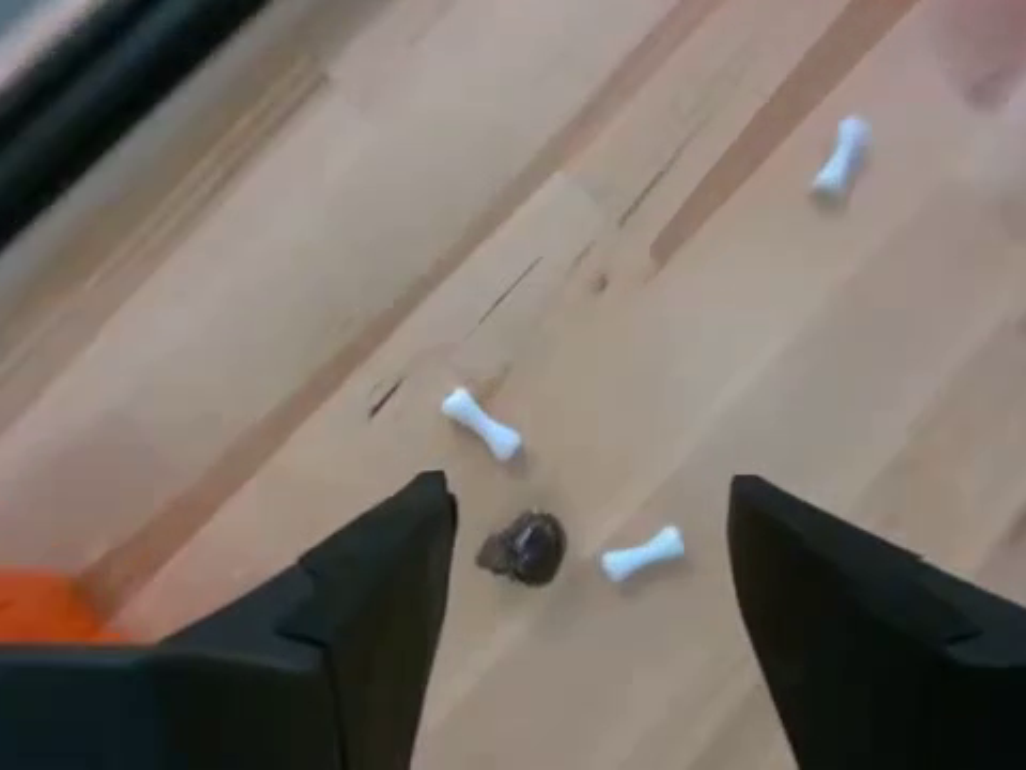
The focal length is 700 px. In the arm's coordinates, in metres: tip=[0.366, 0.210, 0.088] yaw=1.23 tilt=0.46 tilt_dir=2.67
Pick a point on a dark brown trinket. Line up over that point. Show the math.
Dark brown trinket: pixel (526, 548)
Where the gripper would land: (550, 491)
Gap right in the picture ~ -0.007 m
Gap up in the picture ~ -0.015 m
Picture right, in the arm's axes = (cos(yaw), sin(yaw)) = (cos(1.23), sin(1.23)) = (0.334, 0.942)
Picture up, in the arm's axes = (-sin(yaw), cos(yaw)) = (-0.942, 0.334)
Move = gap right * picture right + gap up * picture up = -0.007 * (0.334, 0.942) + (-0.015) * (-0.942, 0.334) = (0.012, -0.012) m
New position = tip + move = (0.366, 0.210) + (0.012, -0.012) = (0.378, 0.198) m
Length of the move = sqrt(0.012**2 + (-0.012)**2) = 0.017 m
Lined up before moving (within 0.02 m)? 0.017 < 0.02, so yes
